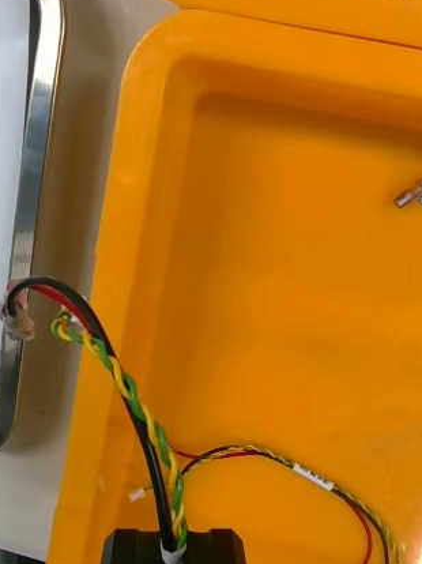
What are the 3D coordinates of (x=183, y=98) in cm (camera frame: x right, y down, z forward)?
(-1.2, -8.0, 23.4)

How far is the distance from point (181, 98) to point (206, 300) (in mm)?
99

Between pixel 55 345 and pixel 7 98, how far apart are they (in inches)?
5.12

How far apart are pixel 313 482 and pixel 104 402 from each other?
0.134 meters

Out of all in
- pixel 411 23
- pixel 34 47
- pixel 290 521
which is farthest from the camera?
pixel 290 521

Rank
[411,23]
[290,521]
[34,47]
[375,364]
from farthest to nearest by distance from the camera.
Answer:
[290,521] > [375,364] > [34,47] > [411,23]

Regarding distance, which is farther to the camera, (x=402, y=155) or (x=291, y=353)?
(x=291, y=353)

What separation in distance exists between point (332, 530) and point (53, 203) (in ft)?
0.758

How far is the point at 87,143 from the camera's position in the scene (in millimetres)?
265

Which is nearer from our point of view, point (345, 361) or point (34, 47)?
point (34, 47)

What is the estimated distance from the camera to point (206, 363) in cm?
28.1

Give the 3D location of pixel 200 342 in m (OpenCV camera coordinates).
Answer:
(-0.006, 0.031, 0.279)

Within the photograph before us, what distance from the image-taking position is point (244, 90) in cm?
23.5

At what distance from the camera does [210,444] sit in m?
0.290

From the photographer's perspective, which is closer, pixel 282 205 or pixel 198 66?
pixel 198 66

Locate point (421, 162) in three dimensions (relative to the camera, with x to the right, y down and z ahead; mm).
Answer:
(96, -54, 251)

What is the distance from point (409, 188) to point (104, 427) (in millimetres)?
174

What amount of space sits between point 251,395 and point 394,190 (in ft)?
0.405

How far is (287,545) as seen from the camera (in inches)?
11.83

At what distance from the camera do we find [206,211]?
0.265 m

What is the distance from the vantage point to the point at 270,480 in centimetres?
29.3

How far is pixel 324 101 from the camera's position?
0.227 metres

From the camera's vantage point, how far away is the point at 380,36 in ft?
0.600
